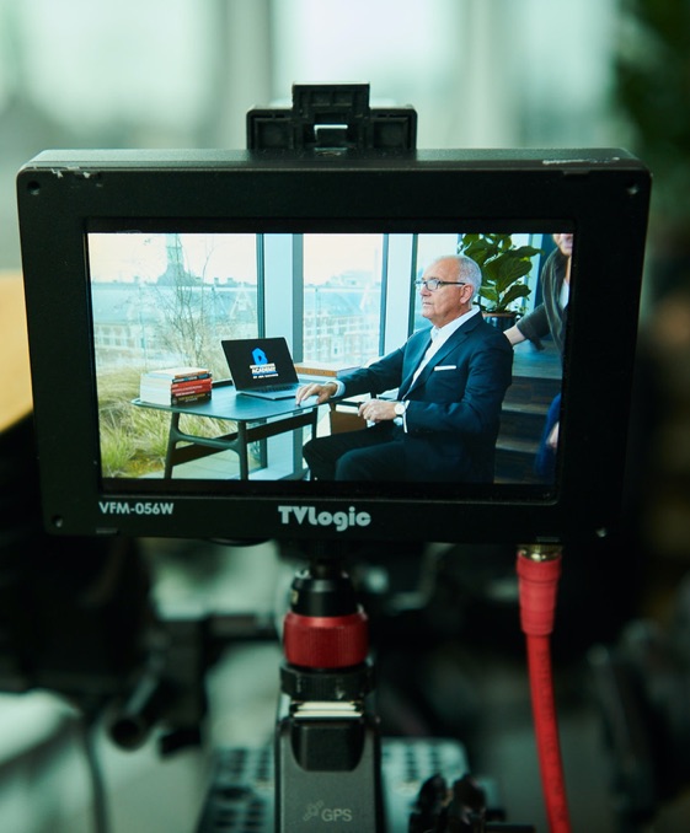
Q: If you measured the monitor housing with a tape, what would you get along its longest side?
1: 5.3cm
2: 25.2cm
3: 8.9cm
4: 15.0cm
A: 4
Q: Estimate the distance from the camera to the monitor housing.
1: 31.8cm
2: 44.9cm
A: 1
